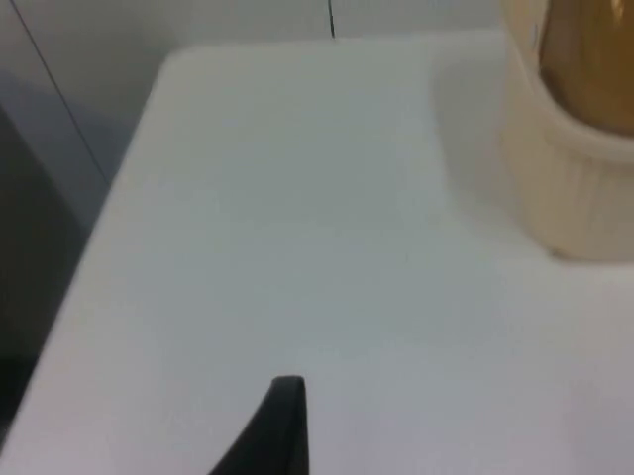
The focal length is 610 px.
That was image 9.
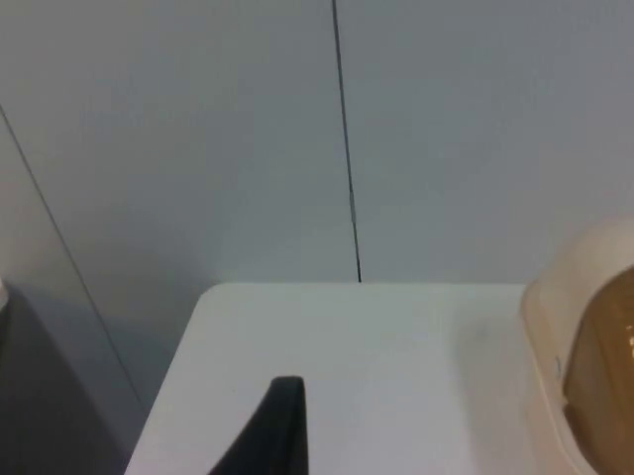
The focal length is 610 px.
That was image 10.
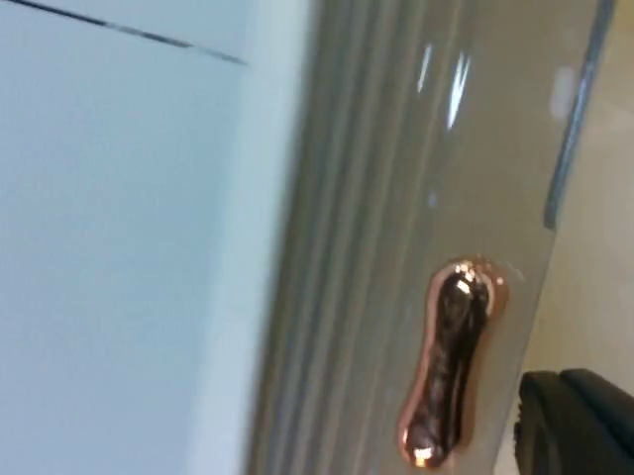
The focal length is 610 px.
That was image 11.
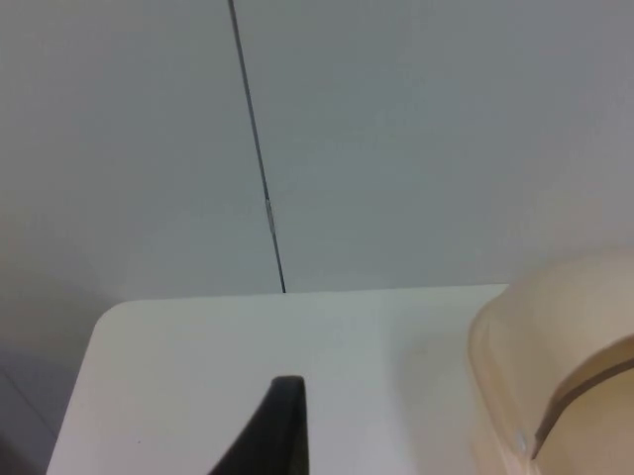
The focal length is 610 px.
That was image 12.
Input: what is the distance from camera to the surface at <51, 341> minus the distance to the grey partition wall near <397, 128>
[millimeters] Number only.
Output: 232
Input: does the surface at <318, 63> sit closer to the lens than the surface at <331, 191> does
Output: yep
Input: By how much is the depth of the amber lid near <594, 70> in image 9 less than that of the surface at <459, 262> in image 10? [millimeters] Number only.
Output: 337
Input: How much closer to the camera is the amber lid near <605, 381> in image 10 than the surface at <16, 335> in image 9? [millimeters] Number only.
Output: 832
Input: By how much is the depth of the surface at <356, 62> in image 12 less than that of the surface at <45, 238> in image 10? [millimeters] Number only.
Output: 319
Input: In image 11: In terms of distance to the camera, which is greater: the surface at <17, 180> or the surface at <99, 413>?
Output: surface at <99, 413>
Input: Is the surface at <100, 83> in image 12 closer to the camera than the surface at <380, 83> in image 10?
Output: yep
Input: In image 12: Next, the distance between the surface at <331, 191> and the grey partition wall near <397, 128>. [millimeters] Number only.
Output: 93
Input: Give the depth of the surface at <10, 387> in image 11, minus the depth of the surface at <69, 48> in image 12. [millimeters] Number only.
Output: -98
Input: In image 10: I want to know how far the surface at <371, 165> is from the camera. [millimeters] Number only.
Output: 673
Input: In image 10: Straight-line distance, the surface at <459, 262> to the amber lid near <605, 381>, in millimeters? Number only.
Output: 333
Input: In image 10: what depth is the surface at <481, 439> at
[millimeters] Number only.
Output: 589
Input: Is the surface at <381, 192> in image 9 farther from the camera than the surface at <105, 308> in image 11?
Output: yep
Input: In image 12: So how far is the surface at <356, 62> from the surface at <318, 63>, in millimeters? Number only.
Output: 30
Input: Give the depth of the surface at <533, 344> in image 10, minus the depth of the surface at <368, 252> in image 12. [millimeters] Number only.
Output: -137
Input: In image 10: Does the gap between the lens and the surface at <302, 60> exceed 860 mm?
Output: nope
